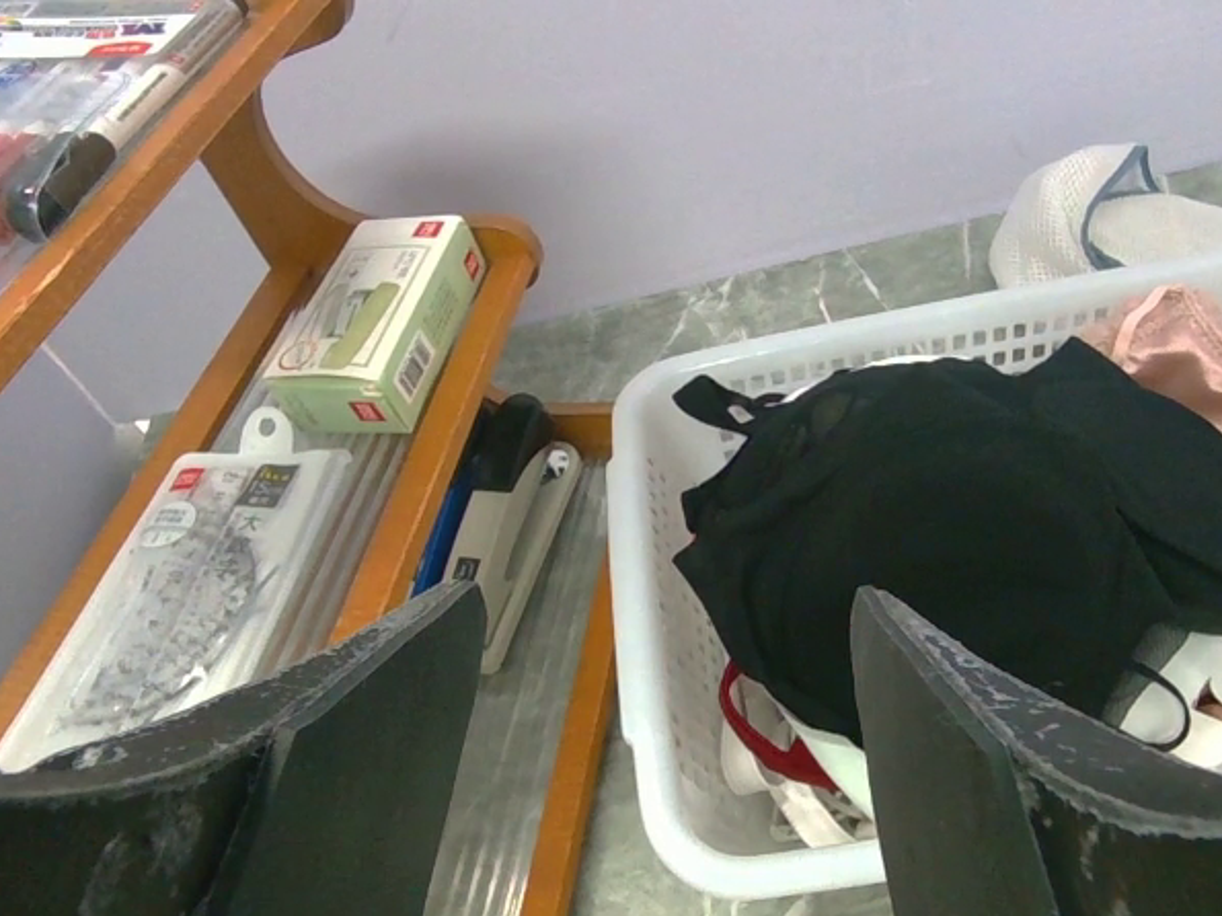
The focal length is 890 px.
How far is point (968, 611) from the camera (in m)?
0.303
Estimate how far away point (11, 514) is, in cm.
57.1
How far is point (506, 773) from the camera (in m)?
0.436
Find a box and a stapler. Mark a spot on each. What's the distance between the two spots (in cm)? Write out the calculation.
Box: pixel (350, 374), depth ~ 35.9 cm
Stapler: pixel (526, 467), depth ~ 49.7 cm
Offset in the image plane ~ 5.5 cm
Depth offset = 49.7 - 35.9 = 13.8 cm
Distance = sqrt(offset in the image plane**2 + depth offset**2) = sqrt(5.5**2 + 13.8**2) = 14.9 cm
